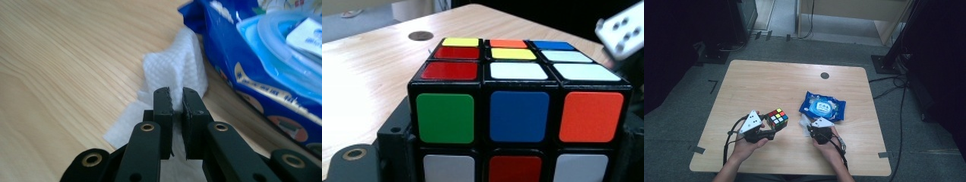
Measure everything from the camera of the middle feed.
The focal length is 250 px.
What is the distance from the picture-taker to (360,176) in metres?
0.059

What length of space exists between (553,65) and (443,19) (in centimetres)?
53.1

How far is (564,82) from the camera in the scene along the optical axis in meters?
0.068

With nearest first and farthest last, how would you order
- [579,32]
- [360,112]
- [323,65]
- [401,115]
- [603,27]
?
[401,115] → [603,27] → [360,112] → [323,65] → [579,32]

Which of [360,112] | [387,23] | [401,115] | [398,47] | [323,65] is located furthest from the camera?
[387,23]

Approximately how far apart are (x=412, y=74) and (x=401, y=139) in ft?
1.044

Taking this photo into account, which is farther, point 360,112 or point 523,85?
point 360,112

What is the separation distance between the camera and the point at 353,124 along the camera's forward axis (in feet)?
0.914

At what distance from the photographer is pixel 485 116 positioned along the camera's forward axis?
7.0 cm

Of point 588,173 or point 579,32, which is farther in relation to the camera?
point 579,32

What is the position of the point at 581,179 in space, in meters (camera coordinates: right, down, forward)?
(0.031, 0.028, 0.076)

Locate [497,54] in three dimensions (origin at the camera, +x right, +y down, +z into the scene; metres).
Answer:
(0.005, -0.014, 0.092)

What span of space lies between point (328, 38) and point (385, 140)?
2.101 m

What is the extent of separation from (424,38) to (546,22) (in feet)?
2.819

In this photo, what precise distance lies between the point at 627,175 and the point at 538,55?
4.9 cm

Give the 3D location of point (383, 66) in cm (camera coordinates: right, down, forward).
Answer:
(-15.7, -3.8, 38.7)

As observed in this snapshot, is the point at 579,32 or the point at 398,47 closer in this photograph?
the point at 398,47

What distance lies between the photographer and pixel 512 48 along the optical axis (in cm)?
9.9

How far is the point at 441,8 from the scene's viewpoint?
202.3cm

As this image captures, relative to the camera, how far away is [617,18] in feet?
0.675

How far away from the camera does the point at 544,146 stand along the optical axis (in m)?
0.073

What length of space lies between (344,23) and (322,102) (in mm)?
2067

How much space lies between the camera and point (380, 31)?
1.636 feet
